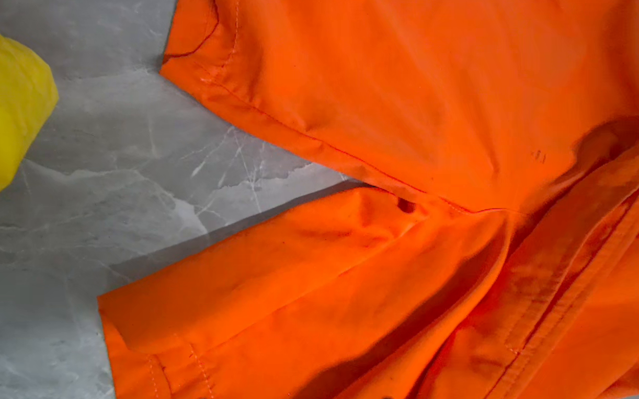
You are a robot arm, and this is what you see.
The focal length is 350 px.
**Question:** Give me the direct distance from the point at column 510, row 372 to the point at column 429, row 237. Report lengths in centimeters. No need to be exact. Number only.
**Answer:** 9

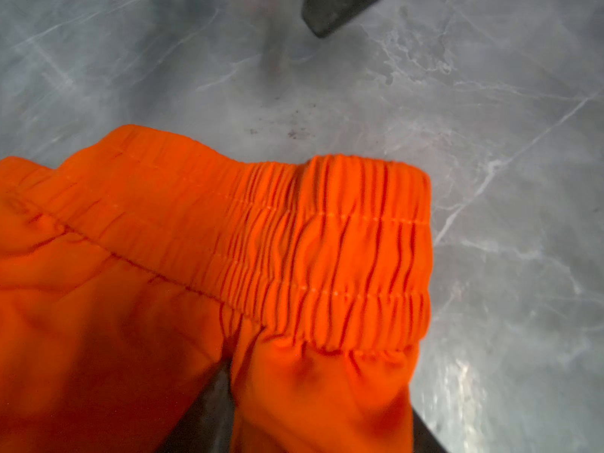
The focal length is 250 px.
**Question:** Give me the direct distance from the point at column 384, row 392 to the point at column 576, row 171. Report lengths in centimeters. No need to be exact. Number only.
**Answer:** 14

